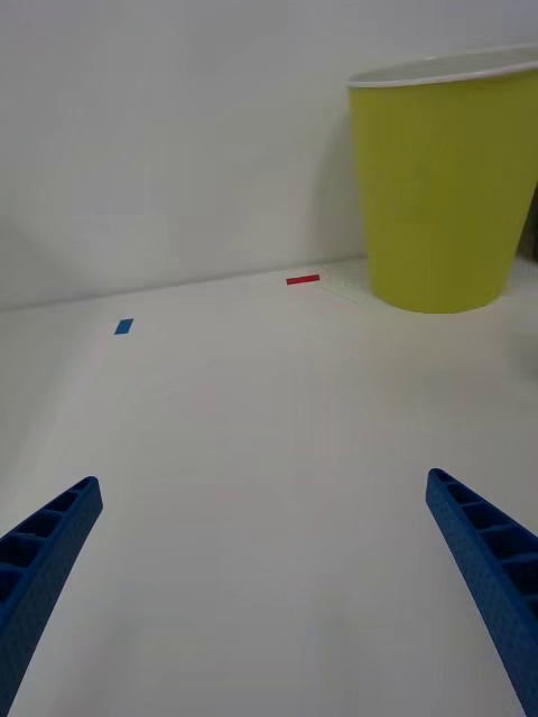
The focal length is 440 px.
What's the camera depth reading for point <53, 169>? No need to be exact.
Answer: 0.55 m
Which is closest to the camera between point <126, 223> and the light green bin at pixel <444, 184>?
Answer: The light green bin at pixel <444, 184>
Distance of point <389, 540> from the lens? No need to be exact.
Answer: 0.27 m
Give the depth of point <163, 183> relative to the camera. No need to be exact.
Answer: 0.57 m
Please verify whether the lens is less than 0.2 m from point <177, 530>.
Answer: No
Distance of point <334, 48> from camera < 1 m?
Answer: Yes
